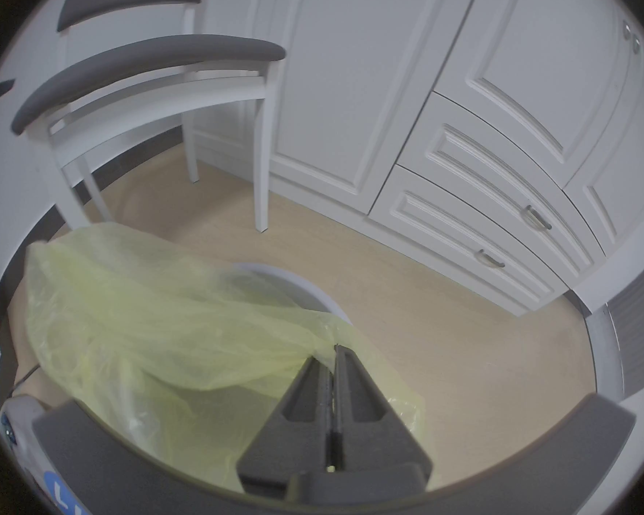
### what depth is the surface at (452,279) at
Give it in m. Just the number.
0.578

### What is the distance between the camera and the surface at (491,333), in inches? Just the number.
19.1

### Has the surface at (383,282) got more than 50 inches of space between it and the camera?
No

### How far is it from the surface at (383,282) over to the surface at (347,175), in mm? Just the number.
315

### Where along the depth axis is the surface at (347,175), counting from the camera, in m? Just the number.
0.477

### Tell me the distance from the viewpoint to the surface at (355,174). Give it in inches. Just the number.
18.3

